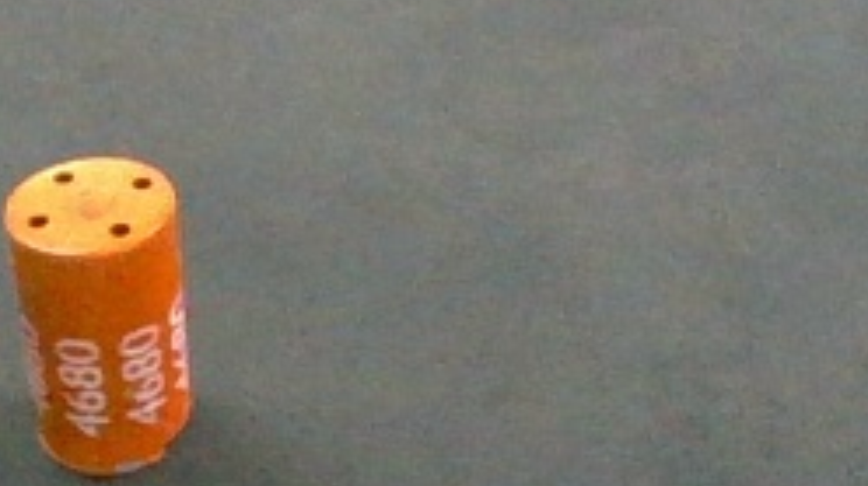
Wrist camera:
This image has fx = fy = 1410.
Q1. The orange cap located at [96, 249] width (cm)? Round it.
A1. 4 cm

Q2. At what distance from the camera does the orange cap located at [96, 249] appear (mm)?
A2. 360 mm

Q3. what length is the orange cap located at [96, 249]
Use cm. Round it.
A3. 9 cm

